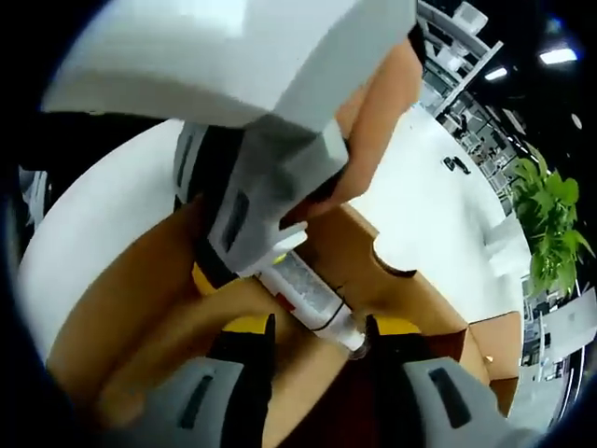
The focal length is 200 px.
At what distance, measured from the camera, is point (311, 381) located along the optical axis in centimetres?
11.9

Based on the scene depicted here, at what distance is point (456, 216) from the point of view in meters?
0.355

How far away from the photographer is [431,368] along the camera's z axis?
0.171 ft

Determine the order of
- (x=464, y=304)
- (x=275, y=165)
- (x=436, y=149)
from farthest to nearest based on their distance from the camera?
(x=436, y=149) → (x=464, y=304) → (x=275, y=165)

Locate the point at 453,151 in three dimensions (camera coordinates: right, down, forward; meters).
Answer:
(0.679, -0.368, 0.714)

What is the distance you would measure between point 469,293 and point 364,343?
0.272 m

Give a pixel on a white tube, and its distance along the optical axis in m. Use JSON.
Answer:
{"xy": [312, 299], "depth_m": 0.126}

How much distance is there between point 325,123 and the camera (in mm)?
35

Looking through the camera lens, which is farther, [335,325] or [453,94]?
[453,94]

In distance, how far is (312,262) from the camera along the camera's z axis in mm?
133

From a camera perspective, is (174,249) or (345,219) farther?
(345,219)

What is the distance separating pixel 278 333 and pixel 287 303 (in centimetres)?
2.8

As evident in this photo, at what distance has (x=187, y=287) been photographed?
0.357ft

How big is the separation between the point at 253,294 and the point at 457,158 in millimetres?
842

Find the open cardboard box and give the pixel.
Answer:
(140, 308)

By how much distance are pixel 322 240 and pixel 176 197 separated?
0.289 ft

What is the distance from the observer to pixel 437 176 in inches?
16.03

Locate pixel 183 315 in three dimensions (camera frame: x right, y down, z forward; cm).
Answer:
(-9.3, 6.3, 10.9)

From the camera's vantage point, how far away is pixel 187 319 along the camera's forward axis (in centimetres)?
10.9
